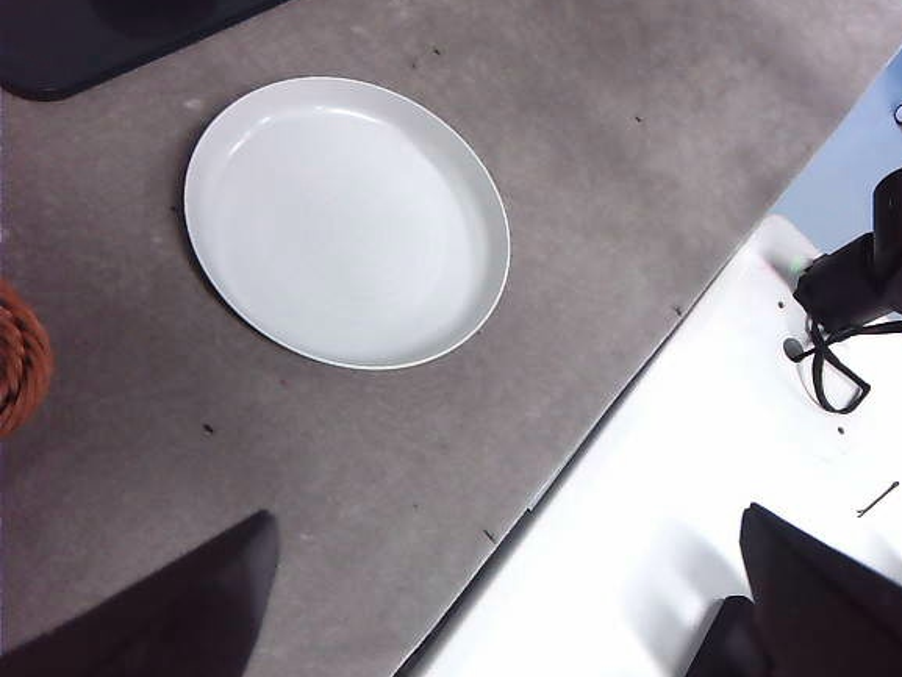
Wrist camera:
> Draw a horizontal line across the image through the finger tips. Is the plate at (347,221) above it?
Yes.
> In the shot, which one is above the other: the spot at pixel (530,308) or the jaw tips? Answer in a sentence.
In the shot, the spot at pixel (530,308) is above the jaw tips.
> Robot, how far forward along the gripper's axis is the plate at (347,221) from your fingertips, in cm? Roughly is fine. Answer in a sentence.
The remaining forward travel before the fingers are even with the plate is 32 centimetres.
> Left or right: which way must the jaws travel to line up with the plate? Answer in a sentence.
Measured against the claw, the plate lies left.
